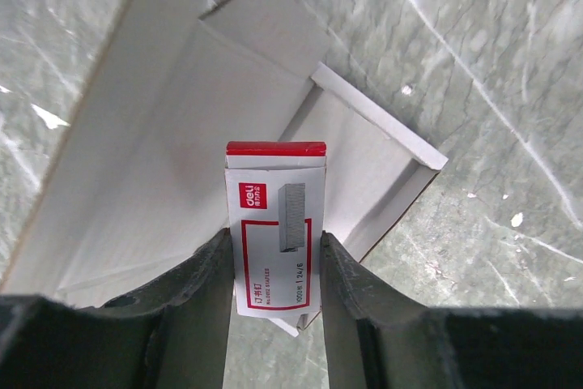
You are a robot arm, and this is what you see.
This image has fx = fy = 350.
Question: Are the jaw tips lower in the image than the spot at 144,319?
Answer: no

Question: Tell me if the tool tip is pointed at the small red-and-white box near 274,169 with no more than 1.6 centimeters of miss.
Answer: no

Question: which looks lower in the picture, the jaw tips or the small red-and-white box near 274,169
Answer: the jaw tips

